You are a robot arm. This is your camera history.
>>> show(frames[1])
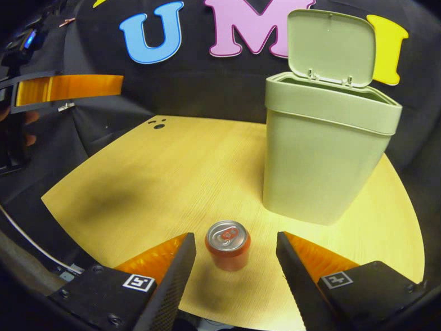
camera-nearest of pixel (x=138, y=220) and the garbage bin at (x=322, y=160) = the garbage bin at (x=322, y=160)
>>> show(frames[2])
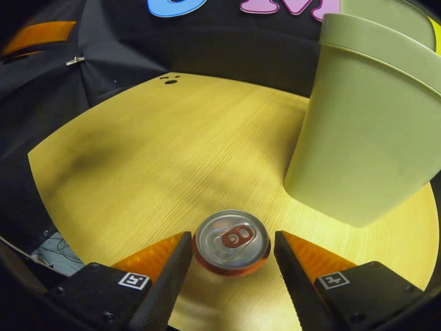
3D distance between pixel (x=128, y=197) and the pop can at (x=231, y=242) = 21.5 centimeters
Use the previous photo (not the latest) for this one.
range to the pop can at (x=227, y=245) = 18.7 centimeters
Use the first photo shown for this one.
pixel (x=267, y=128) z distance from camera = 25.8 centimeters
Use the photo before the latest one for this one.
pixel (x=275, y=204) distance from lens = 33.4 centimeters
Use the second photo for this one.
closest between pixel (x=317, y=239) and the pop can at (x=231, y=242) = the pop can at (x=231, y=242)
